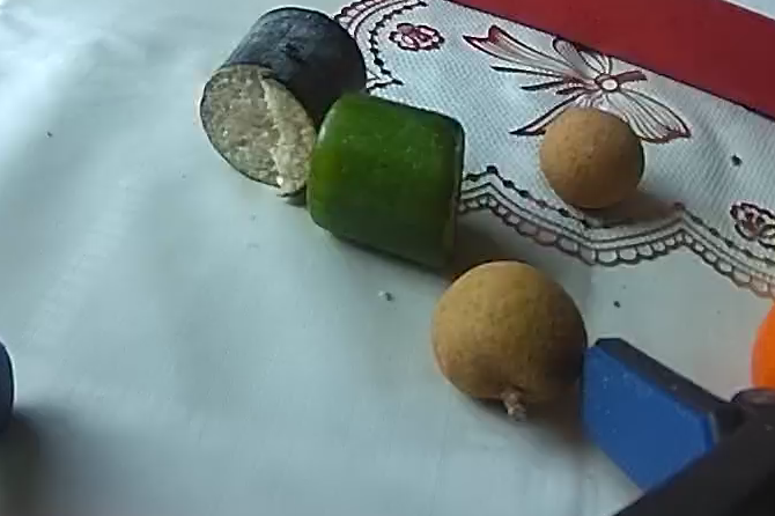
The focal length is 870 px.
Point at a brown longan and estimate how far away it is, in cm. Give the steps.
Location: (509, 330)
Endpoints: (492, 406), (524, 262)
Size in the image = √((524 − 492)² + (406 − 262)²) = 148 px
Physical size ≈ 2.8 cm
Depth = focal length × physical size / size in the image = 870 × 2.8 / 148 = 16.5 cm
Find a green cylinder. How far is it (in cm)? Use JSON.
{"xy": [384, 179], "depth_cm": 17.9}
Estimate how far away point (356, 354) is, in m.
0.172
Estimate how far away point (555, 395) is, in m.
0.155
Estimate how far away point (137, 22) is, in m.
0.274
